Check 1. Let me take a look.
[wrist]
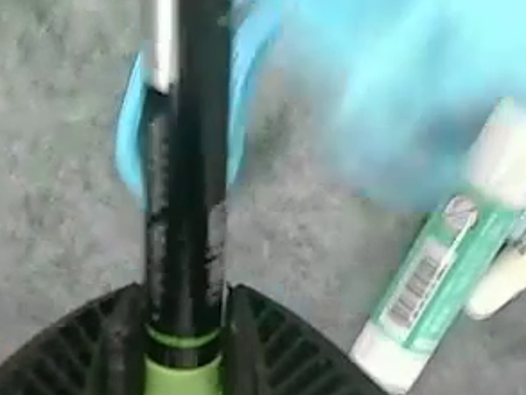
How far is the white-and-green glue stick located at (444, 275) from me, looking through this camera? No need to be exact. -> 22 cm
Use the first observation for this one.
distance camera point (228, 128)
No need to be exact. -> 12 cm
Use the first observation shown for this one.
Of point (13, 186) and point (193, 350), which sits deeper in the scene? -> point (13, 186)
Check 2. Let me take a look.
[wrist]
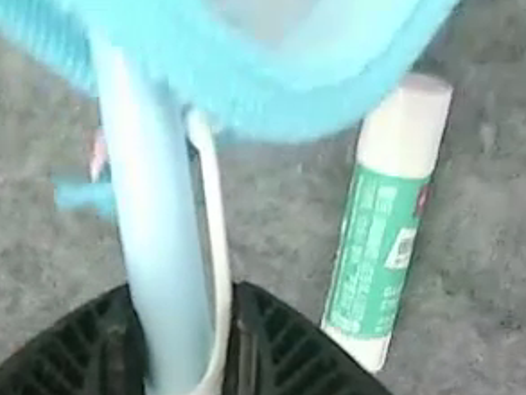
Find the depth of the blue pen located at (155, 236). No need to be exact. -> 12 cm
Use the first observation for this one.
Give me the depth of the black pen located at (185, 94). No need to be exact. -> 11 cm
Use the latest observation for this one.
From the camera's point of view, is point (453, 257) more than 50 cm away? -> no
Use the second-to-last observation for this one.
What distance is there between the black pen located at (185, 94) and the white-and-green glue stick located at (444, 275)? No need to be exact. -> 12 cm
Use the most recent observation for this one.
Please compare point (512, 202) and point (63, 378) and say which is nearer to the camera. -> point (63, 378)
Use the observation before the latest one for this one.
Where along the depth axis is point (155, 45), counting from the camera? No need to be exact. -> 11 cm
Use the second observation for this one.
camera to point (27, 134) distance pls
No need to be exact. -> 22 cm
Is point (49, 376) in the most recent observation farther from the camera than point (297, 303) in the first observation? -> no
